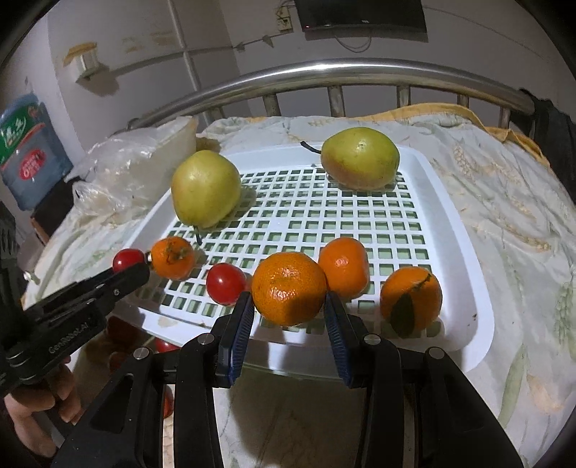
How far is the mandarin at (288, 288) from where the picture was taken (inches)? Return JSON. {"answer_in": 4.1}
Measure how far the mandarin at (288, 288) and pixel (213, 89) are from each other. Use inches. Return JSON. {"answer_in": 19.2}
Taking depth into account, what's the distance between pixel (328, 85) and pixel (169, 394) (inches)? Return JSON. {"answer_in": 19.9}
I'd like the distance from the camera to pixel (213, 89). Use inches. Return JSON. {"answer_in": 15.4}
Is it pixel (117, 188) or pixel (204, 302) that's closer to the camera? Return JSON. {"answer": "pixel (204, 302)"}
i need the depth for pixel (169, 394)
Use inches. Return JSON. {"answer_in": 4.4}
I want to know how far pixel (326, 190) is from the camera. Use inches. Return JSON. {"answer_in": 9.0}
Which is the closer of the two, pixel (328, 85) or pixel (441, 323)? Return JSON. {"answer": "pixel (441, 323)"}
